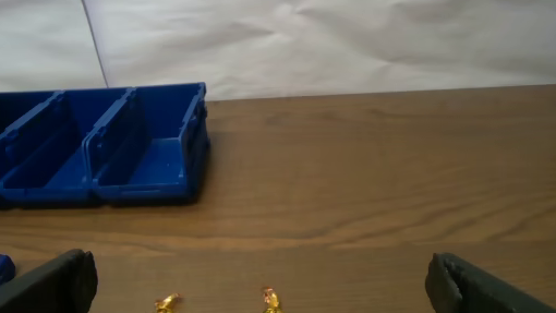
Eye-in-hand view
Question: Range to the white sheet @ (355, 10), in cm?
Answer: 54.0 cm.

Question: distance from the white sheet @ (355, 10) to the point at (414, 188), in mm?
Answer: 296 mm.

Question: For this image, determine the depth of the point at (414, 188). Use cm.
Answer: 39.7 cm.

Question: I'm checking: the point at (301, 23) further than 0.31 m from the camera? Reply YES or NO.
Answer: YES.

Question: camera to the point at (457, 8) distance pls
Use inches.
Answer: 21.6 in.

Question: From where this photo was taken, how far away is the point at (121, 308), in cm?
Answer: 28.0 cm.

